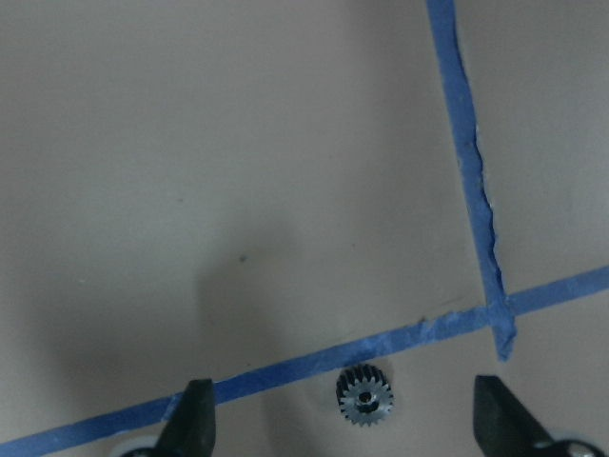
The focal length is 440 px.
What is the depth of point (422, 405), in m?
0.187
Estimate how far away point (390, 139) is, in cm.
16.5
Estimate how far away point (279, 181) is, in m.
0.166
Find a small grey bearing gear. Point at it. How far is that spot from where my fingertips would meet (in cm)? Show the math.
Where the fingertips would meet: pixel (341, 388), depth: about 16.0 cm
Small grey bearing gear: pixel (364, 395), depth: about 17.7 cm
Ahead = object depth - fingertip depth = 17.7 - 16.0 = 1.7 cm
Right of the fingertips: about 1.1 cm
Down from the fingertips: about 0.9 cm
Distance = sqrt(ahead^2 + right^2 + down^2) = sqrt(1.7^2 + 1.1^2 + 0.9^2) = 2.2 cm
